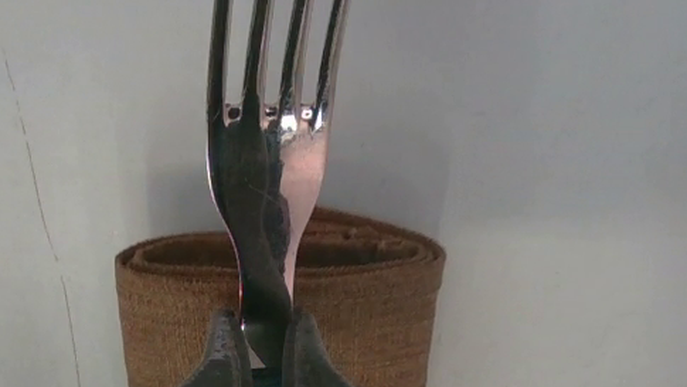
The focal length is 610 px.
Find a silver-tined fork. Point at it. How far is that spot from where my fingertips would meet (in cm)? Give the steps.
Where the fingertips would meet: at (270, 325), depth ≈ 14.9 cm
Silver-tined fork: at (265, 135), depth ≈ 12.4 cm
Ahead = object depth − fingertip depth = 12.4 − 14.9 = -2.5 cm
Right of the fingertips ≈ -0.1 cm
Down from the fingertips ≈ -4.1 cm
Distance = √(ahead² + right² + down²) = √((-2.5)² + (-0.1)² + (-4.1)²) = 4.8 cm
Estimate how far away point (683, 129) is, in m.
0.18
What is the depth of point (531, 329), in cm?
19.6
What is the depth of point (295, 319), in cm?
13.9
